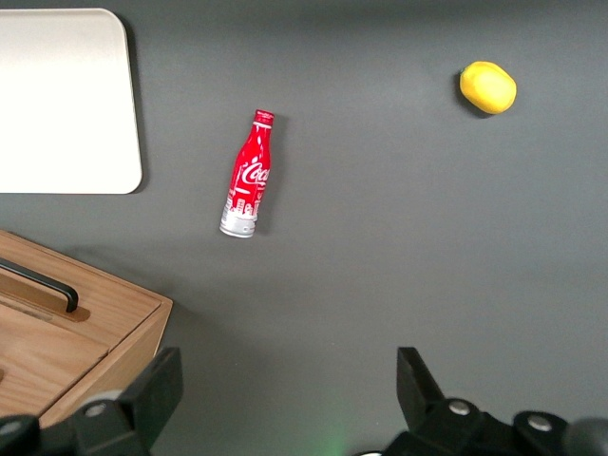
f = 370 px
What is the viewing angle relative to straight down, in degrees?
14

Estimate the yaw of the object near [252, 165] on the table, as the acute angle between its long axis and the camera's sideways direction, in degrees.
74

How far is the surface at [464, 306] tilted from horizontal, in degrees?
0

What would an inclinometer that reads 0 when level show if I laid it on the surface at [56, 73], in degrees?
0

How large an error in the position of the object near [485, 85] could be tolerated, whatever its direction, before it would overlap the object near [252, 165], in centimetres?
26.2

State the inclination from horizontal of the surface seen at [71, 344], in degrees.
86

